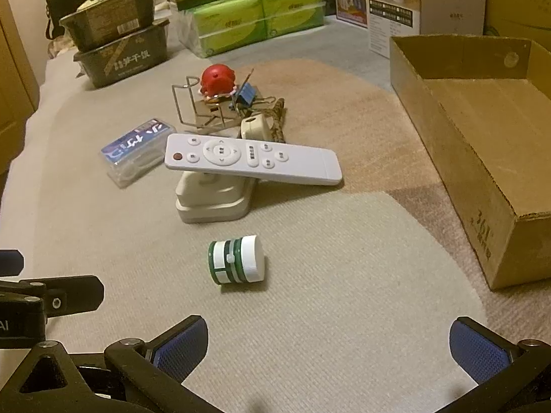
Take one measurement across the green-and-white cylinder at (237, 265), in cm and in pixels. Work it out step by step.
True size ≈ 3.0 cm
Opposite edges: (233, 239), (240, 284)
Apparent size = √((240 − 233)² + (284 − 239)²) = 46 px
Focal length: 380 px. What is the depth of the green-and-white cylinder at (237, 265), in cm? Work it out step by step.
Depth = focal length × true size / apparent size = 380 × 3.0 / 46 = 24.8 cm
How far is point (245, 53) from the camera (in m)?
0.601
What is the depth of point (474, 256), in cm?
25.4
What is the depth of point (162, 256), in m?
0.277
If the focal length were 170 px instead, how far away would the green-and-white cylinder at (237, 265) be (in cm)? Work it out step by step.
Depth = focal length × true size / apparent size = 170 × 3.0 / 46 = 11.1 cm
